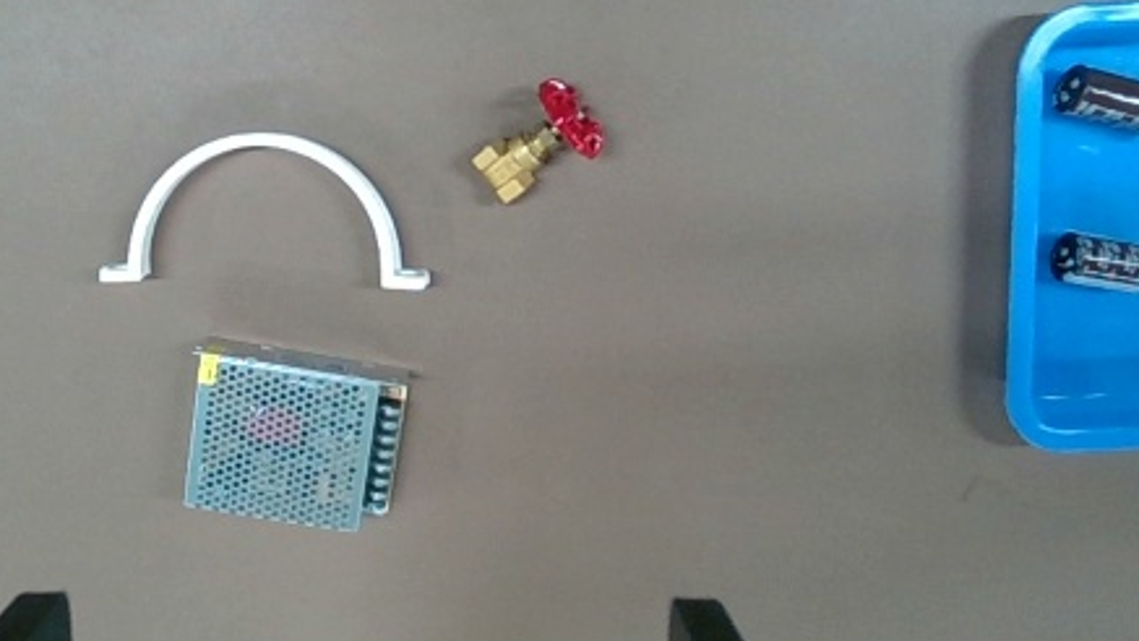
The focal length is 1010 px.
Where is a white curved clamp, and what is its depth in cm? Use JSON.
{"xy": [392, 274], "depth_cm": 60.7}
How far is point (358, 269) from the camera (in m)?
0.63
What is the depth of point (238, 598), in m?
0.67
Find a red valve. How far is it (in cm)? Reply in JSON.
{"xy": [561, 102], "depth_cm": 57.2}
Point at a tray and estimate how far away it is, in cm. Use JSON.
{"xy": [1111, 371], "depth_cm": 62.4}
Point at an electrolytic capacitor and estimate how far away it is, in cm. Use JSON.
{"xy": [1106, 97], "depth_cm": 56.4}
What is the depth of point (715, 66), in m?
0.60
